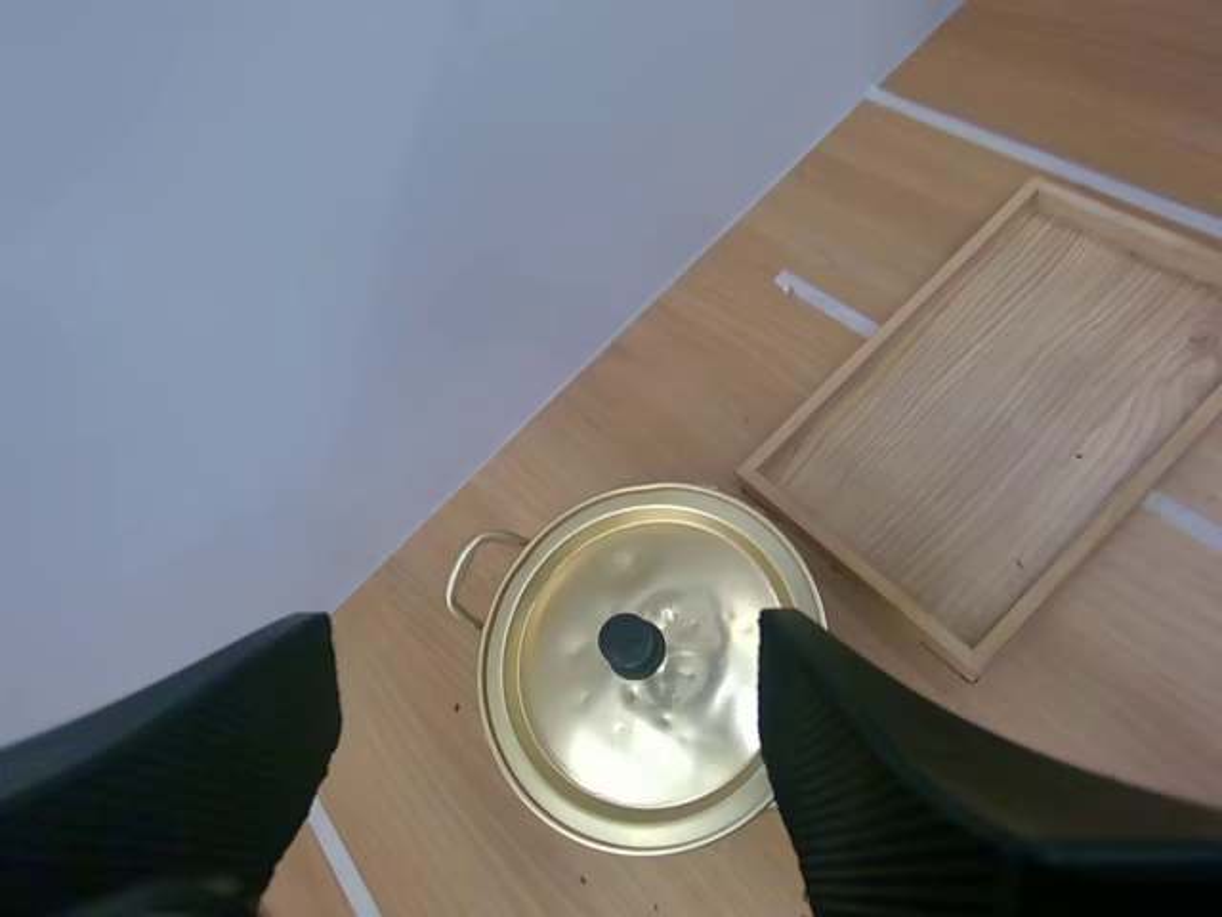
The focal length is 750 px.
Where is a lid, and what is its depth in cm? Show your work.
Position in the image: (621, 635)
Edges: (589, 844), (696, 487)
Span in the image = sqrt((696 - 589)^2 + (844 - 487)^2) = 373 px
True span: about 16.9 cm
Distance from the camera = focal length * true span / span in the image = 750 * 16.9 / 373 = 34.0 cm
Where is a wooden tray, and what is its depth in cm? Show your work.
Position in the image: (978, 447)
Edges: (909, 301), (1130, 507)
Span in the image = sqrt((1130 - 909)^2 + (507 - 301)^2) = 302 px
True span: about 16.0 cm
Distance from the camera = focal length * true span / span in the image = 750 * 16.0 / 302 = 39.7 cm
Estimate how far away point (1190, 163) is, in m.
0.444
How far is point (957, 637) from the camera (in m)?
0.366
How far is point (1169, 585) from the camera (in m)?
0.354
